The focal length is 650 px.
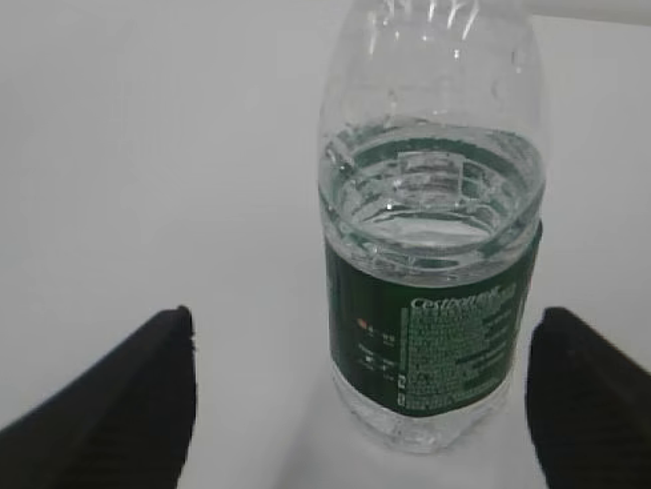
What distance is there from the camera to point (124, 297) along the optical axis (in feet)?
0.907

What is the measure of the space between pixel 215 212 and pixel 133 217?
0.123ft

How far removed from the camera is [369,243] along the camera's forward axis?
162mm

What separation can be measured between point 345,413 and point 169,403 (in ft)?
0.434

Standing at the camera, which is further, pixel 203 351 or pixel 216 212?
pixel 216 212

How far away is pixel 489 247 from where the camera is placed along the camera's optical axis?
15.9 cm

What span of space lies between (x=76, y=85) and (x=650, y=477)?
1.312 feet

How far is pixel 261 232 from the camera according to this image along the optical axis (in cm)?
30.1

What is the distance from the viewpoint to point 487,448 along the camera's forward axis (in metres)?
0.218

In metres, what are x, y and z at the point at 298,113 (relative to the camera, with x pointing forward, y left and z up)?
(0.372, 0.015, 0.075)

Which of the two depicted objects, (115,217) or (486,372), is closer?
(486,372)

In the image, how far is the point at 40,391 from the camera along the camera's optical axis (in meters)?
0.246

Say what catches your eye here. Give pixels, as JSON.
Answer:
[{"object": "water", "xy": [432, 188]}]

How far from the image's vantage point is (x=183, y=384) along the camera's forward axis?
11.3 cm

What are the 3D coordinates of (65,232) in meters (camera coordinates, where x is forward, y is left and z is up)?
(0.308, 0.118, 0.006)

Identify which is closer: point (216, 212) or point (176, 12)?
point (216, 212)

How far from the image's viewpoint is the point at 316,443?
22.4 cm

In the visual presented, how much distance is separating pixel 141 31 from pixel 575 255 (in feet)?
1.097
